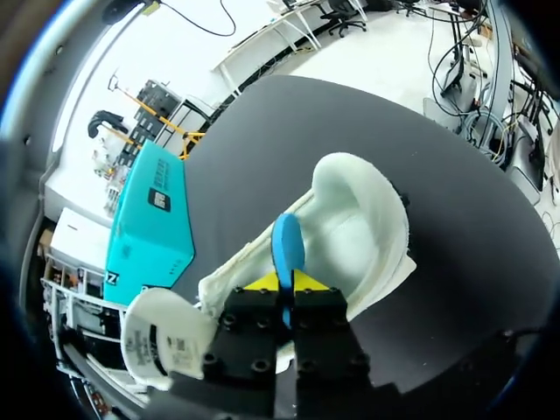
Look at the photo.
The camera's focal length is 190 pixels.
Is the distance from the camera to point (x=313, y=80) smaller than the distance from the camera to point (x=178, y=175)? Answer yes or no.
yes

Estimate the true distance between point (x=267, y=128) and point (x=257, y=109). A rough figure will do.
The actual distance between point (x=267, y=128) and point (x=257, y=109) is close to 10 centimeters.

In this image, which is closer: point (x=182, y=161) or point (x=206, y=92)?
Comparing point (x=182, y=161) and point (x=206, y=92), the smaller distance from the camera belongs to point (x=182, y=161).

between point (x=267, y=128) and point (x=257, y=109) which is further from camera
Seen from the camera, of point (x=267, y=128) and point (x=257, y=109) the further one is point (x=257, y=109).

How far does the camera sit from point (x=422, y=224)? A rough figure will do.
The z-distance from the camera to point (x=422, y=224) is 14 centimeters.

